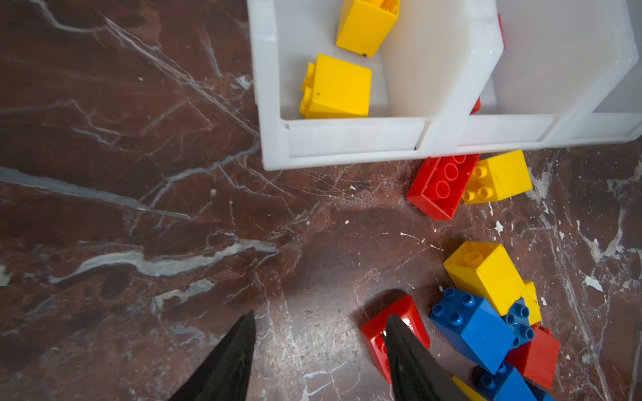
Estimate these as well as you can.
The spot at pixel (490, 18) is 7.9 cm above the table.
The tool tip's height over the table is 6.7 cm.
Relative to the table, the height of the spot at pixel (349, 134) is 4.1 cm.
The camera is 16.4 cm above the table.
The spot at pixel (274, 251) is 0.0 cm above the table.
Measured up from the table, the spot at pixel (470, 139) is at 3.6 cm.
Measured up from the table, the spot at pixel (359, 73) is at 3.4 cm.
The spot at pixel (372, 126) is 4.4 cm above the table.
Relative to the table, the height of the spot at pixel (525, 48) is 3.2 cm.
